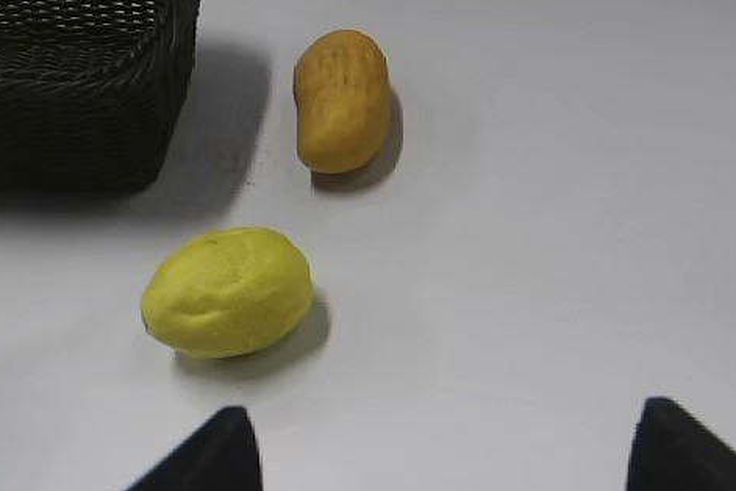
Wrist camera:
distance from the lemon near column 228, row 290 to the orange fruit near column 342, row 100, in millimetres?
Approximately 161 millimetres.
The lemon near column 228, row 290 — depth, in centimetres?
Maybe 36.5 centimetres.
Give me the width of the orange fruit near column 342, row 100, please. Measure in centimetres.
The orange fruit near column 342, row 100: about 6.2 centimetres.
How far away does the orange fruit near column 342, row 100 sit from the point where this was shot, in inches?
Roughly 18.4 inches.
